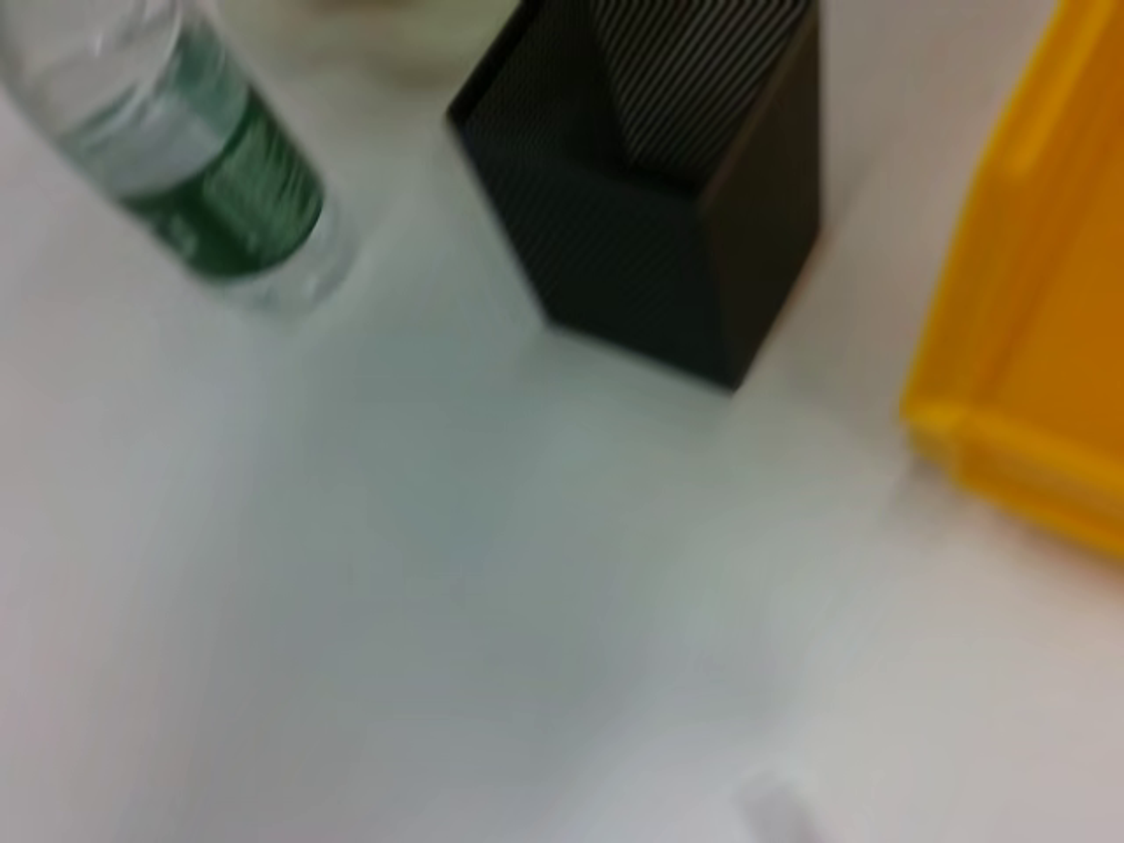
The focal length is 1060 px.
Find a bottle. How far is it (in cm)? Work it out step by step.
Pixel: (134, 86)
Opposite edges: (112, 199), (241, 70)
Span in pixels = √((241 − 112)² + (199 − 70)²) = 182 px
True span ≈ 5.5 cm
Depth = focal length × true span ÷ span in pixels = 1060 × 5.5 ÷ 182 = 32.0 cm
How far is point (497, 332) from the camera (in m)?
0.368
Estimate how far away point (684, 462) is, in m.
0.334
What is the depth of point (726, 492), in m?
0.327
